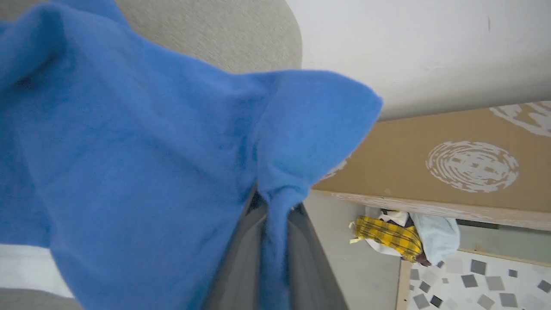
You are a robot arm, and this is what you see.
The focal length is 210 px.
Input: Camera-to-point 231,10 range?
A. 0.24 m B. 1.09 m C. 0.51 m
Output: A
Input: Can you tell me which is farther away, point 509,66 or point 238,37?
A. point 238,37 B. point 509,66
Output: B
Input: Guess how far point 316,62 is from the lens.
A. 0.58 m B. 0.27 m
Output: A
Input: Distance, point 496,83 to point 231,10?
A. 2.73 m B. 0.64 m C. 5.65 m D. 1.32 m
Output: B
